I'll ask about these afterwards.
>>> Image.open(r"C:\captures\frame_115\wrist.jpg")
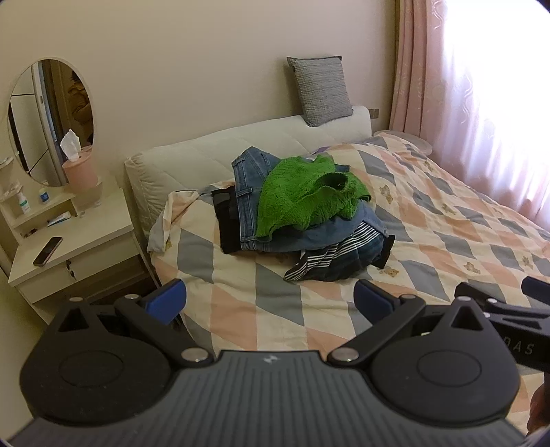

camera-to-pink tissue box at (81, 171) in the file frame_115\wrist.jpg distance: 0.76m.
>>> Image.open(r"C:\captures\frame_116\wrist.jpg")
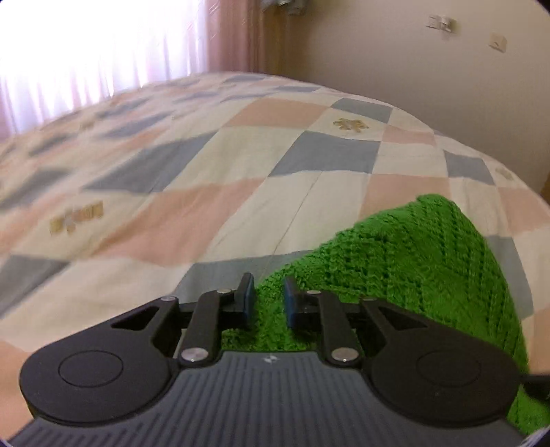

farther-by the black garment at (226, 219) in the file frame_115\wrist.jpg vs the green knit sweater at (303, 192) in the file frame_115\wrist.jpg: 0.13m.
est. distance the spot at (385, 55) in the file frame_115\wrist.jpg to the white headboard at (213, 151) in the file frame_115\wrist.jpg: 1.64m.
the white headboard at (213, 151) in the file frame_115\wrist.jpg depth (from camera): 1.04m.
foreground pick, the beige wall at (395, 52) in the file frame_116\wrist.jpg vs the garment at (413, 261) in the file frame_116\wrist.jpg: The garment.
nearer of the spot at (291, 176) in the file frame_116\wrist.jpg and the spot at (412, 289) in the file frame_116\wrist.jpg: The spot at (412, 289) in the file frame_116\wrist.jpg.
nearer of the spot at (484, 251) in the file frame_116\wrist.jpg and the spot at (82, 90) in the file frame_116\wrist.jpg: The spot at (484, 251) in the file frame_116\wrist.jpg.
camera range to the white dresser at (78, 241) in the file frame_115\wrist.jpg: 0.72m.
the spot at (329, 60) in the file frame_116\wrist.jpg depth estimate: 1.56m.
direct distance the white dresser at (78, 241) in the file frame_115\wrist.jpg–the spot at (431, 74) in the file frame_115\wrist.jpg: 2.44m.
